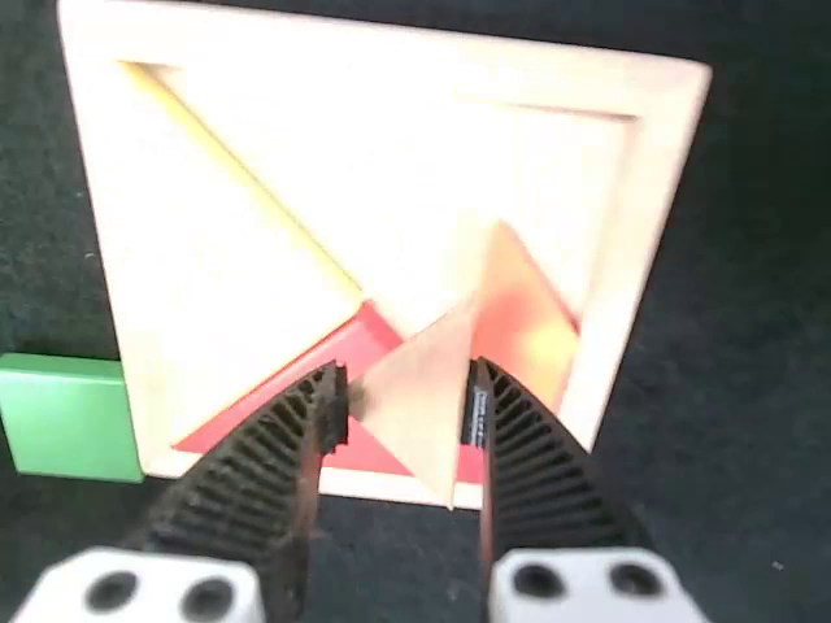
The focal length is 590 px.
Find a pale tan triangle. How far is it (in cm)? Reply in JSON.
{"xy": [408, 401], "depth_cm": 12.1}
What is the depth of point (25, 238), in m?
0.15
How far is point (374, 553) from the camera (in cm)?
19.6
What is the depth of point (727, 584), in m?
0.20
